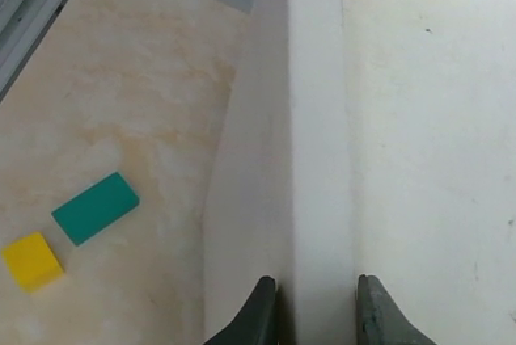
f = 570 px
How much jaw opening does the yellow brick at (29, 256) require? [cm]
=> 2.6cm.
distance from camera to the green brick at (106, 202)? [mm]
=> 373mm.
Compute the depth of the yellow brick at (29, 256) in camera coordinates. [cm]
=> 33.9cm.
